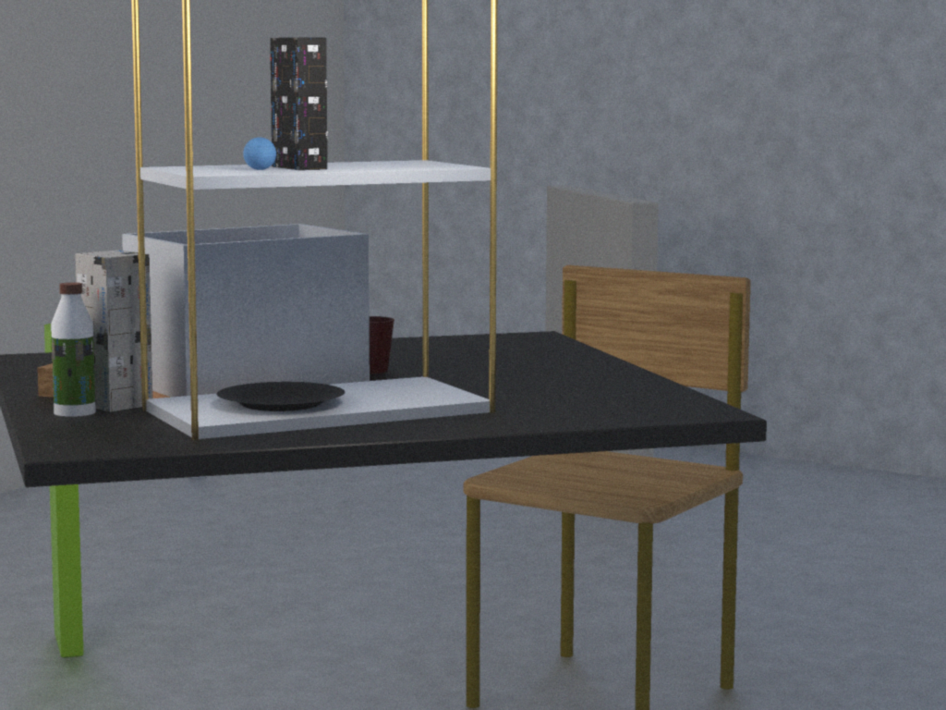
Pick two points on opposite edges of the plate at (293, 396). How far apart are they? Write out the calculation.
Physical size ~ 16.3 cm
Opposite edges: (218, 396), (340, 396)
Size in the image = 340 - 218 = 122 px
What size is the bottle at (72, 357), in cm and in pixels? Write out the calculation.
Physical size ~ 17.9 cm
Opposite edges: (70, 282), (74, 415)
Size in the image = sqrt((74 - 70)**2 + (415 - 282)**2) = 133 px
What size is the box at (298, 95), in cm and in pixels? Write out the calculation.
Physical size ~ 17.0 cm
Opposite edges: (298, 37), (299, 169)
Size in the image = sqrt((299 - 298)**2 + (169 - 37)**2) = 132 px
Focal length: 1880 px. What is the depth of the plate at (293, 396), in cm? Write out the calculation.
Distance from the camera = focal length * physical size / size in the image = 1880 * 16.3 / 122 = 251.2 cm
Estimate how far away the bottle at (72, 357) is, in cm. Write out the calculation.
Distance from the camera = focal length * physical size / size in the image = 1880 * 17.9 / 133 = 253.0 cm
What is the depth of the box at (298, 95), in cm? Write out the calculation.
Distance from the camera = focal length * physical size / size in the image = 1880 * 17.0 / 132 = 242.1 cm
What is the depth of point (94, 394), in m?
2.550
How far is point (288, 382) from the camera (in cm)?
261.4
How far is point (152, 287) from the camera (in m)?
2.687
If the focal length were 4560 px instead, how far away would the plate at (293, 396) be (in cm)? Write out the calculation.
Distance from the camera = focal length * physical size / size in the image = 4560 * 16.3 / 122 = 609.2 cm
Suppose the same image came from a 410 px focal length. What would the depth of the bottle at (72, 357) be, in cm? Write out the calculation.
Distance from the camera = focal length * physical size / size in the image = 410 * 17.9 / 133 = 55.2 cm
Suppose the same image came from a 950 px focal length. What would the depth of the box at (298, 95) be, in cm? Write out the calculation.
Distance from the camera = focal length * physical size / size in the image = 950 * 17.0 / 132 = 122.3 cm
